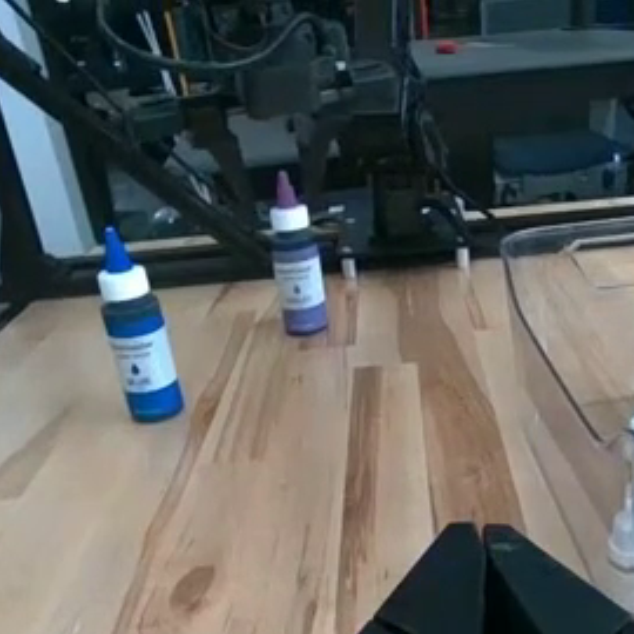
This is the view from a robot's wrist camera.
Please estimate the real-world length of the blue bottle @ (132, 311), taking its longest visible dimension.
11.9 cm or so.
